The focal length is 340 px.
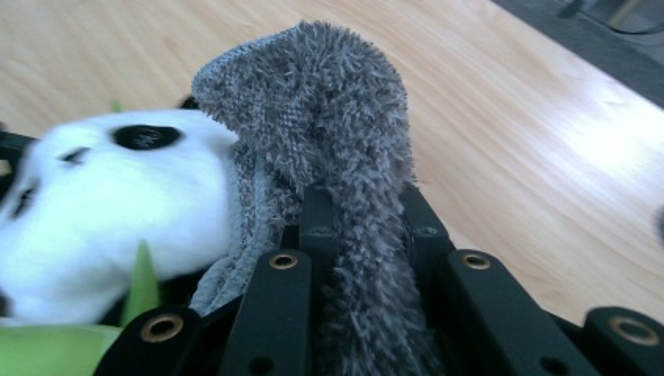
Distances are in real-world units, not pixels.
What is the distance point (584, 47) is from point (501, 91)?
1.208 metres

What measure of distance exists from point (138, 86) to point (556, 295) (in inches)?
13.10

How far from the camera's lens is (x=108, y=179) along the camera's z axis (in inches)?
4.89

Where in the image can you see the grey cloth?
(337, 133)

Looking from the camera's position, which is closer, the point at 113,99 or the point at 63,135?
the point at 63,135

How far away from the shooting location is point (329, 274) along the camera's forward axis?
0.255 ft

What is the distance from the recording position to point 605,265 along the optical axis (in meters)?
0.217

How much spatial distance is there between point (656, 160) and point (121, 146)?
1.121ft

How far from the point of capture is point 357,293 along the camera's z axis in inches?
2.90

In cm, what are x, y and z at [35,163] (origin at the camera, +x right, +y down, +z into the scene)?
(-11.7, -0.9, 13.3)

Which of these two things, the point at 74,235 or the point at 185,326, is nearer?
the point at 185,326

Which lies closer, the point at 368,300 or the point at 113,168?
the point at 368,300

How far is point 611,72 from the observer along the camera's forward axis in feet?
3.637

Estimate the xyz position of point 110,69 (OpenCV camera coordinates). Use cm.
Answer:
(-18.0, -9.6, 27.5)

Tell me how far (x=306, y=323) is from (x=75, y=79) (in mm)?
315

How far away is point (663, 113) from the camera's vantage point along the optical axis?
0.870 feet

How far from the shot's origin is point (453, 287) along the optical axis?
0.222 feet

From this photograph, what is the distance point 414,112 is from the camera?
0.859 feet
